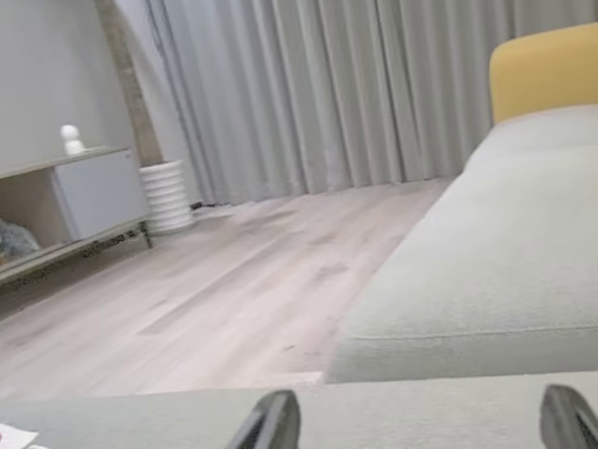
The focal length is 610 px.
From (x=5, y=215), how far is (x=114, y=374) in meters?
1.52

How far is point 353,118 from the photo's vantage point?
12.508 ft

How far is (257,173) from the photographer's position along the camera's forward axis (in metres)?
4.10

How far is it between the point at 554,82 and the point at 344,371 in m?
2.40

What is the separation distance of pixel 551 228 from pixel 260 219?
2.69 m

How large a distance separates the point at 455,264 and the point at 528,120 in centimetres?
180.0

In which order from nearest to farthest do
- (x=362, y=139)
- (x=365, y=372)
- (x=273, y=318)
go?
(x=365, y=372), (x=273, y=318), (x=362, y=139)

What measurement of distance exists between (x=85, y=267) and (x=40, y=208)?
38.0cm

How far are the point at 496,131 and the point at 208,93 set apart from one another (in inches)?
87.45

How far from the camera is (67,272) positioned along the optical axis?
3.05 metres

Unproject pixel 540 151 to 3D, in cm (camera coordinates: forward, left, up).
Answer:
(155.5, -61.5, 19.3)

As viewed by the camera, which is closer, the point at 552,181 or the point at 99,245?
the point at 552,181

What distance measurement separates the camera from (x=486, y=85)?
3495 millimetres

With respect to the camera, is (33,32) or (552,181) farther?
(33,32)

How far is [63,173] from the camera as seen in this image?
109.92 inches

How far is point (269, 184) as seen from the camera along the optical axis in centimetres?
408.7

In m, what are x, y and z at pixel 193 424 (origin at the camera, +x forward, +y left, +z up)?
(0.435, 0.076, -0.141)

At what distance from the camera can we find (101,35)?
3740mm

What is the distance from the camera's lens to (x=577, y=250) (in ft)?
2.18

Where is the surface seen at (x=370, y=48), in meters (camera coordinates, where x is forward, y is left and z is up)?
(3.698, -0.416, 0.970)

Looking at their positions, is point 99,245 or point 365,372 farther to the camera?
point 99,245

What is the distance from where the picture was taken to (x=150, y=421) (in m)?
0.46

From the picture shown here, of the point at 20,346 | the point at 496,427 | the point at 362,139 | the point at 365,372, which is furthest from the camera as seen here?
the point at 362,139
